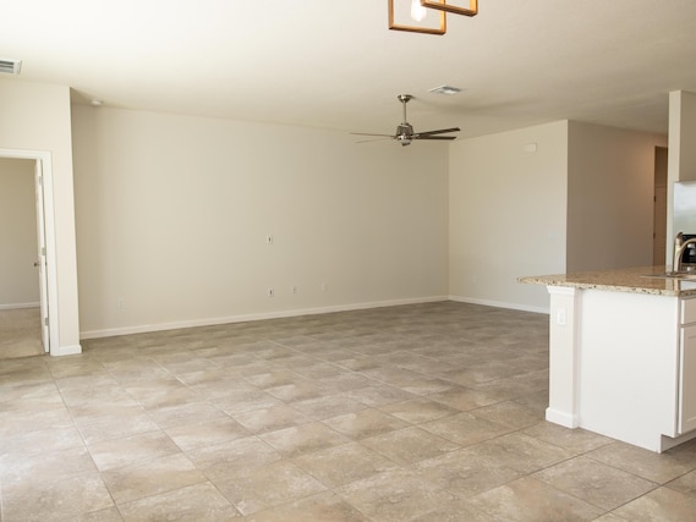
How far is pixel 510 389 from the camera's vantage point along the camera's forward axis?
431cm

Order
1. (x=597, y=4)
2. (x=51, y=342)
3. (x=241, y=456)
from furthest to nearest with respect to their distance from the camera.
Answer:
(x=51, y=342)
(x=597, y=4)
(x=241, y=456)

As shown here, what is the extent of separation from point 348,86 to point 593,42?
7.92ft

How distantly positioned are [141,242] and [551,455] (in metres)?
5.56

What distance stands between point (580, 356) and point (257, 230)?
5178 mm

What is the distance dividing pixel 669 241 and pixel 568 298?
11.7 ft

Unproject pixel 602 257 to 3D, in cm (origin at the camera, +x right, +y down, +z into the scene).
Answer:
(391, -6, 815)

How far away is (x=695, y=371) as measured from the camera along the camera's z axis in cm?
311

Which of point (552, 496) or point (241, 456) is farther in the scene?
point (241, 456)

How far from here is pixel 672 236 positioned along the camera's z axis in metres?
6.10

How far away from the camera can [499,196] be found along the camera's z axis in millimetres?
8629

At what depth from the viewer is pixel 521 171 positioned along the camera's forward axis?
8.25 metres

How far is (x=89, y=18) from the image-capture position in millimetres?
3873

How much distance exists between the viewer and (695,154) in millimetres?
6186

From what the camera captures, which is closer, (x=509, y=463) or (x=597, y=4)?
(x=509, y=463)

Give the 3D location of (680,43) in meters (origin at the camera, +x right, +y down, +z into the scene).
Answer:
(2.79, -1.82, 4.43)

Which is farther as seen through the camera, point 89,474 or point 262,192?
point 262,192

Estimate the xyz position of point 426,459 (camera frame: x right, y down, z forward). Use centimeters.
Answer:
(45, 113, 303)

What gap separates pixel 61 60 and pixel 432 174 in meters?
6.06

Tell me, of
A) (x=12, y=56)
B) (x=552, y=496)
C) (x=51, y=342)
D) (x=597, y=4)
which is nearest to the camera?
(x=552, y=496)

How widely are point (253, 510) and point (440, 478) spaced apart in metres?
0.97

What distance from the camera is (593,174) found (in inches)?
315

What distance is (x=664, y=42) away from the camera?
4393 mm
